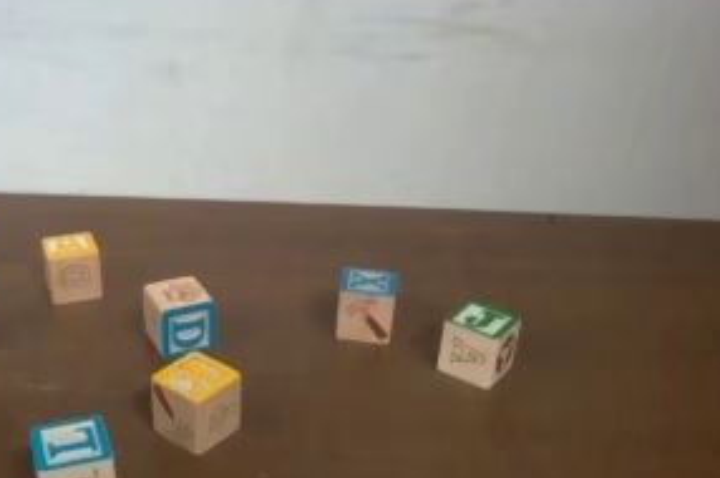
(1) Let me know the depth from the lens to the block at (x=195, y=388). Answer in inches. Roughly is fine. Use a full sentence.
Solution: In camera coordinates, the block at (x=195, y=388) has a depth of 14 inches.
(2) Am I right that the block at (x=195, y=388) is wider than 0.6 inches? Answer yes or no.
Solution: yes
